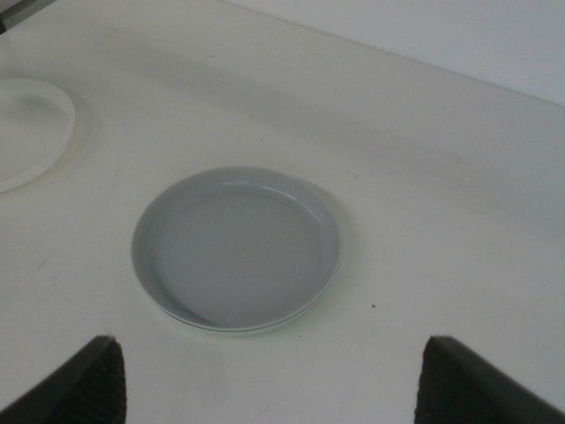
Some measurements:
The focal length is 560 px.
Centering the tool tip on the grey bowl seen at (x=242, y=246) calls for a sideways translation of 0.9 cm left.
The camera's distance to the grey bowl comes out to 51.7 cm.
